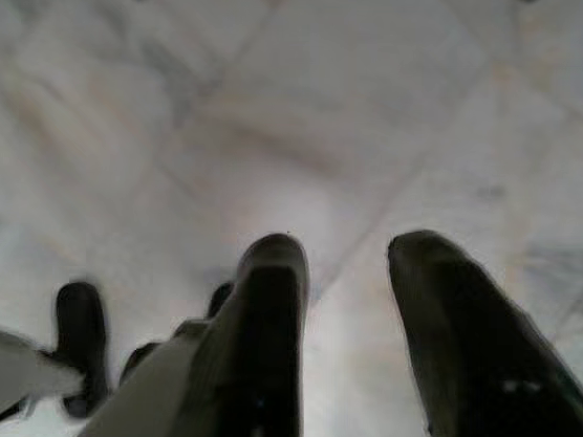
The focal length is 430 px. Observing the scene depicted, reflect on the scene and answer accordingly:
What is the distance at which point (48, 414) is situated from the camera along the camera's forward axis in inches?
25.69

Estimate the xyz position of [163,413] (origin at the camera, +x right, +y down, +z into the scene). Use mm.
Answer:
(-32, 49, 108)

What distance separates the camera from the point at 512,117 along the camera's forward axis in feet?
2.15

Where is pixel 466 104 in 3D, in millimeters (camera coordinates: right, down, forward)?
(269, -176, 653)

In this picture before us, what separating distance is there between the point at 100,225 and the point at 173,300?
0.531ft

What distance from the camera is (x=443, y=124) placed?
2.141 feet

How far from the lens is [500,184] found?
654mm

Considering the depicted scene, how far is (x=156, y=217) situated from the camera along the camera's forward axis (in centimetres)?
65.3

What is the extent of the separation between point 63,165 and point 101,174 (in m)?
0.06

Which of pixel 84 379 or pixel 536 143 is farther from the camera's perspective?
pixel 536 143

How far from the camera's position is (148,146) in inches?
25.76

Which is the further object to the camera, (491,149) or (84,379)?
(491,149)

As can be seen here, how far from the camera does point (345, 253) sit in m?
0.65

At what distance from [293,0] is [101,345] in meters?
0.60

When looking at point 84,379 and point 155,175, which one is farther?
point 155,175

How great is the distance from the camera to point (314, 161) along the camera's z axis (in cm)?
65.2

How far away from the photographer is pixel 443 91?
65.3 centimetres

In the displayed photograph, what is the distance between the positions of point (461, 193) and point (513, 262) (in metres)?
0.13

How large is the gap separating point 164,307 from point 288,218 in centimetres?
23.5

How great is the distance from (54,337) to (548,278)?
2.518 feet

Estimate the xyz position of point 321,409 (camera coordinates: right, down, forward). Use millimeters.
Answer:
(46, 289, 649)
